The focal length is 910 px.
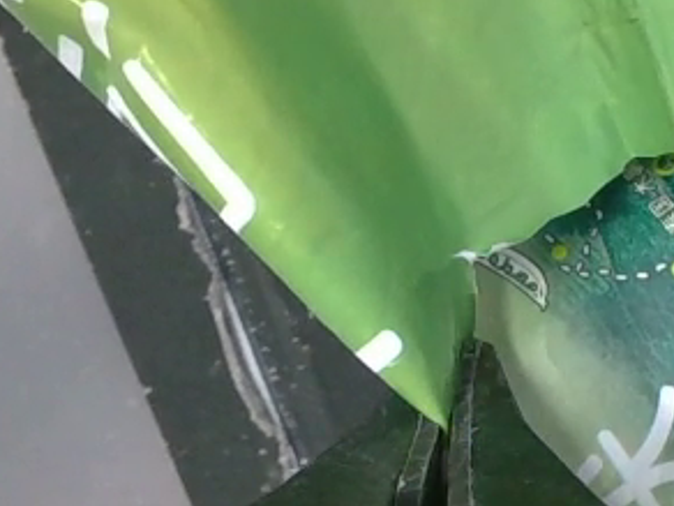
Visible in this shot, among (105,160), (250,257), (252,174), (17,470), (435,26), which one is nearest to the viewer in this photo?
(252,174)

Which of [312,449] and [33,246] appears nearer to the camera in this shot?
[312,449]

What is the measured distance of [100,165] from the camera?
0.34 m

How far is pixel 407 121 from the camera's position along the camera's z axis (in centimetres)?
12.5

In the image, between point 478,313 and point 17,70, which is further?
point 17,70

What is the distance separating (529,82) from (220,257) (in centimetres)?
20.7

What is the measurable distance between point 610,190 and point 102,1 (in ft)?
0.26

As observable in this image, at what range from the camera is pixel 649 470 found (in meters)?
0.14

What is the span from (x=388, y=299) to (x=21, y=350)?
1.004 feet

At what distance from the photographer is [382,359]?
0.11 metres

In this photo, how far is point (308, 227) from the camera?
0.349 feet

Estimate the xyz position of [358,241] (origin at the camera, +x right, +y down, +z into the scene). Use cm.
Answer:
(0.3, -0.1, 10.8)

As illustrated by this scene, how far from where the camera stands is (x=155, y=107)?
0.348 ft

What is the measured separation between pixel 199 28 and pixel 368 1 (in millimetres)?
27

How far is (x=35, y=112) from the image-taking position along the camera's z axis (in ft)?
1.16

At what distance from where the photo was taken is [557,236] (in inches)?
5.60

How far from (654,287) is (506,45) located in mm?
44

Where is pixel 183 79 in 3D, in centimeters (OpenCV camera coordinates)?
(-1.7, -1.9, 10.5)

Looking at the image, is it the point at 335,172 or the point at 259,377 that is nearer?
the point at 335,172

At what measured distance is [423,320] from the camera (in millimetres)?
113

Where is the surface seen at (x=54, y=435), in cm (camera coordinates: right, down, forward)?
(-11.1, 7.3, 38.4)

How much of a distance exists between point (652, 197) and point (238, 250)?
202 millimetres

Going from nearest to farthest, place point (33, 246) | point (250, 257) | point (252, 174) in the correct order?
point (252, 174) < point (250, 257) < point (33, 246)
